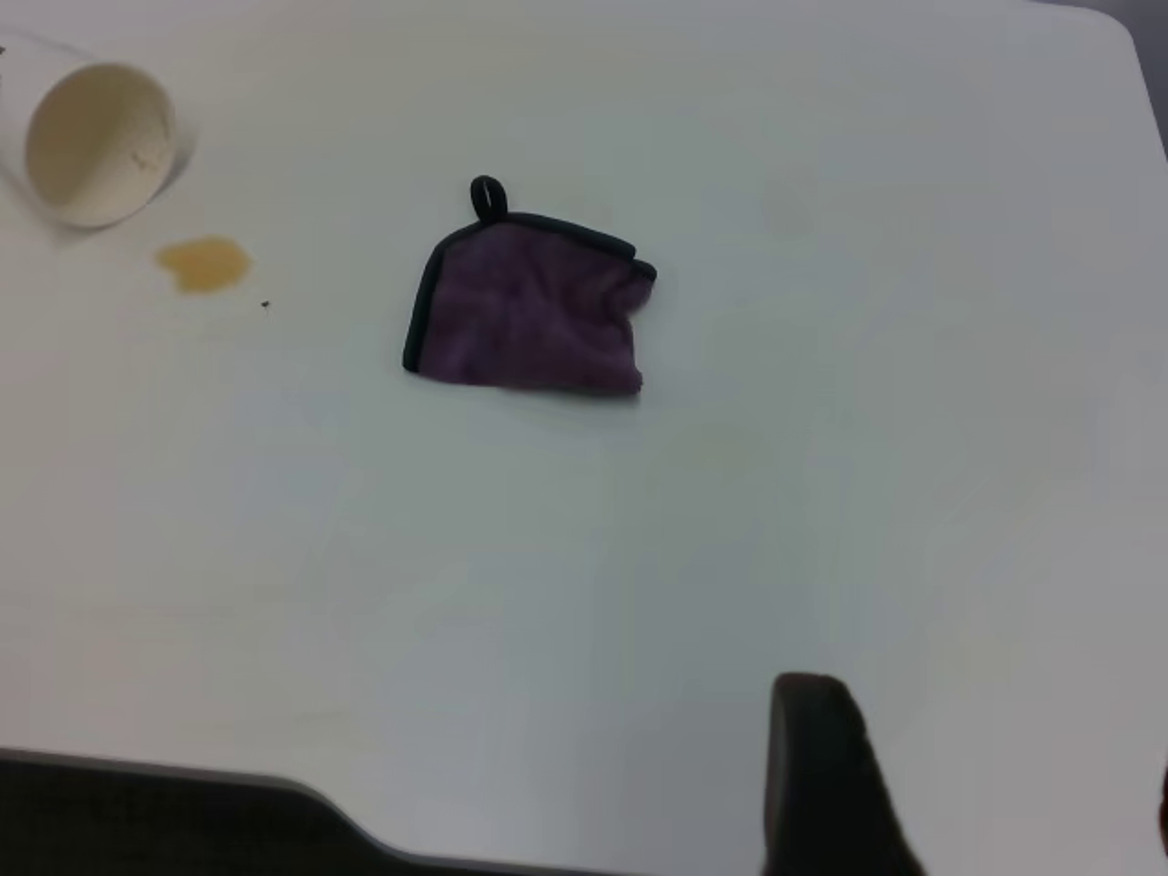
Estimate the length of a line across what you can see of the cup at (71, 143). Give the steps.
Actual size ~ 8.2 cm
Edge pixels: (50, 214), (98, 61)
Size in the image = sqrt((98 - 50)**2 + (214 - 61)**2) = 160 px
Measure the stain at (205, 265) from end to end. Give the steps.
Actual size ~ 3.8 cm
Edge pixels: (173, 273), (246, 255)
Size in the image = sqrt((246 - 173)**2 + (273 - 255)**2) = 75 px
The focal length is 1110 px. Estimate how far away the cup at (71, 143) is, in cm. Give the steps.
Distance = focal length * actual size / size in the image = 1110 * 8.2 / 160 = 56.9 cm
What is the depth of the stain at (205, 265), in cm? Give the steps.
Distance = focal length * actual size / size in the image = 1110 * 3.8 / 75 = 56.2 cm
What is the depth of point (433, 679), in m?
0.482
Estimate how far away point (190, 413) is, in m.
0.544
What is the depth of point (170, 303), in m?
0.576
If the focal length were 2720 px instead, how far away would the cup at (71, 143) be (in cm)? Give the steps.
Distance = focal length * actual size / size in the image = 2720 * 8.2 / 160 = 139.4 cm
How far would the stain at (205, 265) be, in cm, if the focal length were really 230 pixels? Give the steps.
Distance = focal length * actual size / size in the image = 230 * 3.8 / 75 = 11.7 cm
